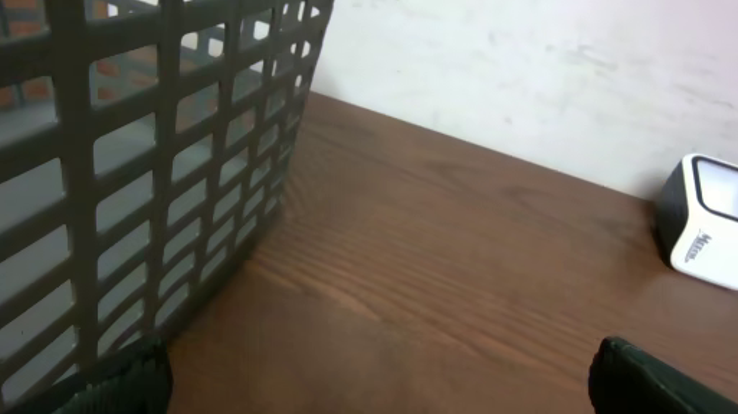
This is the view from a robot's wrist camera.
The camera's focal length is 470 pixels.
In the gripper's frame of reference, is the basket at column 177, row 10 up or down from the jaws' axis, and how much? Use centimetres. 6.1 centimetres up
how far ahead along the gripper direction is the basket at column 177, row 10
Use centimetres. About 7.6 centimetres
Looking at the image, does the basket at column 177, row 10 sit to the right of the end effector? No
